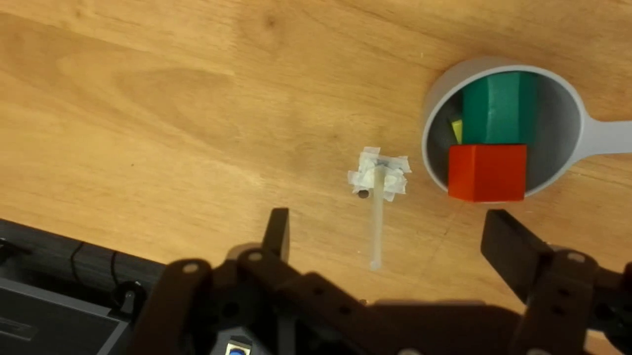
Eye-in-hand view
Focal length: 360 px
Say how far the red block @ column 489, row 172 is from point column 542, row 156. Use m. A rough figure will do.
0.04
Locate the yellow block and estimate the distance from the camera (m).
column 457, row 130, 0.23 m
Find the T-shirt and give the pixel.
not in the image
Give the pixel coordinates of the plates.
no plates in this image
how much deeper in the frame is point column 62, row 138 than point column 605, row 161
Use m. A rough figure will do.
0.05
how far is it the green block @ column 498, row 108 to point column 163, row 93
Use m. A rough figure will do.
0.24
